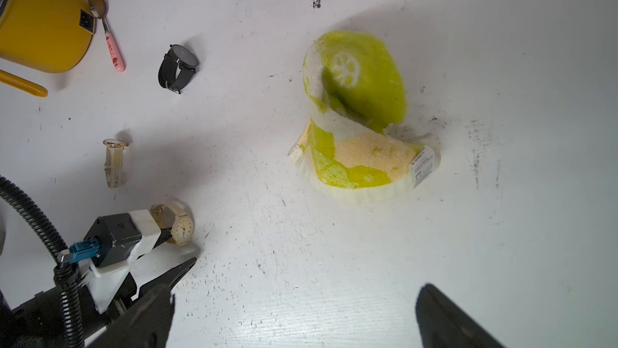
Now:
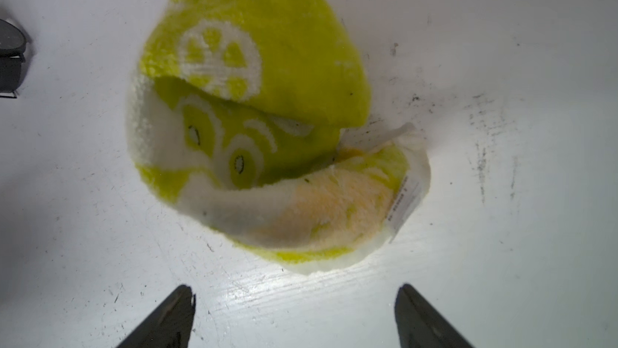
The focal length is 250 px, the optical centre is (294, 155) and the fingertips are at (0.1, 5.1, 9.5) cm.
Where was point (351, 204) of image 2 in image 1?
[392, 146]
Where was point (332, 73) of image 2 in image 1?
[388, 86]
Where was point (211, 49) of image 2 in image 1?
[344, 62]
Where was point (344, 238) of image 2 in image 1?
[387, 164]
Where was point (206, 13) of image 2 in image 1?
[341, 50]
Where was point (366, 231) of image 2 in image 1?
[399, 167]
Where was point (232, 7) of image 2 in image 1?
[350, 49]
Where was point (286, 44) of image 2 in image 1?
[370, 67]
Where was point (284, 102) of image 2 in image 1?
[363, 95]
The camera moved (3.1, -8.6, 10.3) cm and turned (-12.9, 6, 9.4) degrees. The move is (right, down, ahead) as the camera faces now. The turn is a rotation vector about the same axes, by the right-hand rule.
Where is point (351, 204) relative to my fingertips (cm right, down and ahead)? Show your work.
In image 1: (392, 146)
Lens distortion: small
With the camera's turn undone = (392, 146) rotated by (12.9, -6, -9.4) degrees = (359, 76)
Disparity in y = 76 - 204 = -128 px
Pixels from centre = 76 - 155 = -79 px
Depth = (focal length × move down - pixels from centre × move ahead) / disparity = (250 × (-8.6) - (-79) × 10.3) / (-128) = (-2150 - (-813.7)) / (-128) = -1336.3 / (-128) = 10.4 cm
Right of the camera ≈ 2.4 cm
Down from the camera ≈ 1.9 cm
From the fingertips = (right, down, depth) - fingertips = (2.4, 1.9, 10.4) - (0.1, 5.1, 9.5) = (2.3, -3.2, 0.9) cm
Would closing now pinch that exact spot? no
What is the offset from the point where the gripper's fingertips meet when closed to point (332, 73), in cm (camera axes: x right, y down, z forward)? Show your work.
In image 1: (388, 86)
Lens distortion: small
With the camera's turn undone = (388, 86) rotated by (12.9, -6, -9.4) degrees = (349, 10)
Disparity in y = 10 - 73 = -63 px
Pixels from centre = 10 - 155 = -145 px
Depth = (focal length × move down - pixels from centre × move ahead) / disparity = (250 × (-8.6) - (-145) × 10.3) / (-63) = (-2150 - (-1493.5)) / (-63) = -656.5 / (-63) = 10.4 cm
Right of the camera ≈ 1.6 cm
Down from the camera ≈ -3.2 cm
From the fingertips = (right, down, depth) - fingertips = (1.6, -3.2, 10.4) - (0.1, 5.1, 9.5) = (1.5, -8.3, 0.9) cm
Would closing now pinch that exact spot? no
